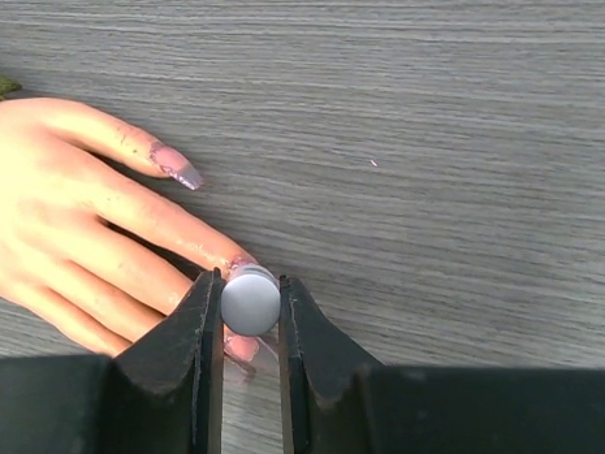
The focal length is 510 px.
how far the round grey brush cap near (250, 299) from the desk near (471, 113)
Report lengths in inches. approx. 4.5 inches
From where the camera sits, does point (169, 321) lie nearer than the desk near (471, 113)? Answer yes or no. yes
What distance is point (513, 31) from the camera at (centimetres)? approx. 19.5 centimetres
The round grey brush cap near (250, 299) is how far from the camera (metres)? approx. 0.129 metres
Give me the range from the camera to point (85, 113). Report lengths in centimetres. approx. 20.0 centimetres
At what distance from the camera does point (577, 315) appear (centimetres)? approx. 16.8 centimetres
